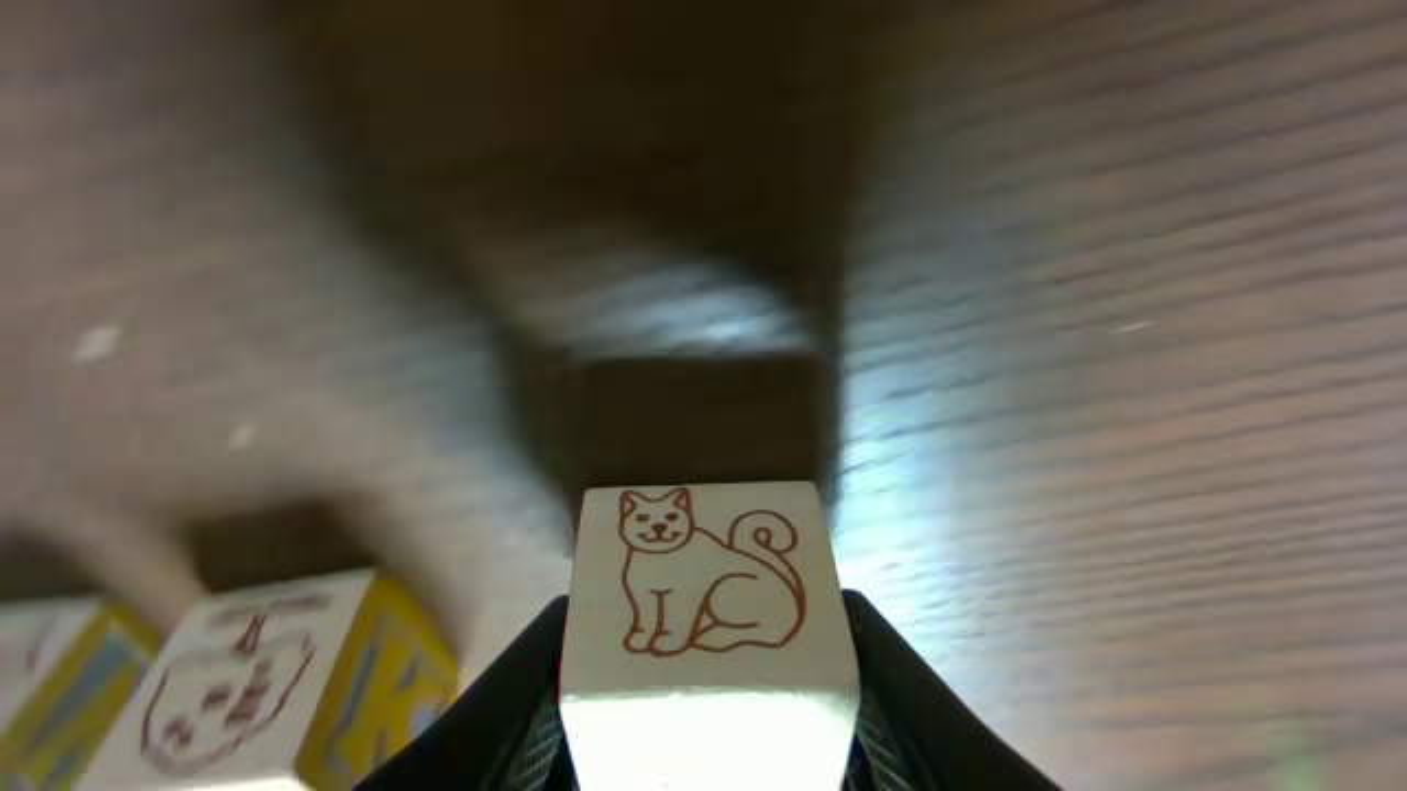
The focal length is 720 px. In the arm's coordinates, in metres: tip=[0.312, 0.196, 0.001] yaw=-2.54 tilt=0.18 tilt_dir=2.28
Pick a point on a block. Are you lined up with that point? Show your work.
Block: at (711, 677)
Where the gripper would land: (695, 653)
Gap right in the image ≈ 0.002 m
Gap up in the image ≈ 0.013 m (as if seen from straight overhead; perspective puts the point's pixel below the landing spot)
Image right, in the arm's axes = (cos(yaw), sin(yaw)) = (cos(-2.54), sin(-2.54)) = (-0.824, -0.566)
Image up, in the arm's axes = (-sin(yaw), cos(yaw)) = (0.566, -0.824)
Move = gap right * image right + gap up * image up = 0.002 * (-0.824, -0.566) + 0.013 * (0.566, -0.824) = (0.006, -0.012) m
Goal = tip + move = (0.312, 0.196) + (0.006, -0.012) = (0.318, 0.184) m
Distance to move = sqrt(0.006^2 + (-0.012)^2) = 0.013 m
Lined up (within 0.02 m)? 0.013 < 0.02, so yes
